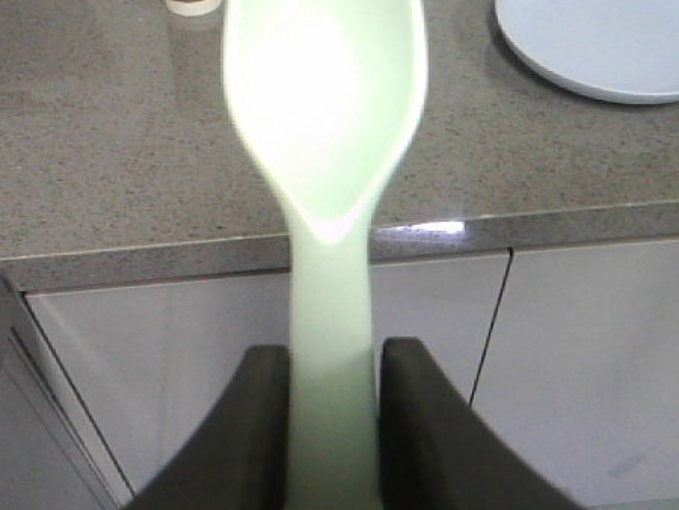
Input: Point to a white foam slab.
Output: white foam slab not visible
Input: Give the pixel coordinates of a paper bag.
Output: no paper bag in view
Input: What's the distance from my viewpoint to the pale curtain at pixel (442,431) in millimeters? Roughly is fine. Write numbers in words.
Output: not found
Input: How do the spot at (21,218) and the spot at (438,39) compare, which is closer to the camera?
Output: the spot at (21,218)
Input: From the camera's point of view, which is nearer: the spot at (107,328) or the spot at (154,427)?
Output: the spot at (107,328)
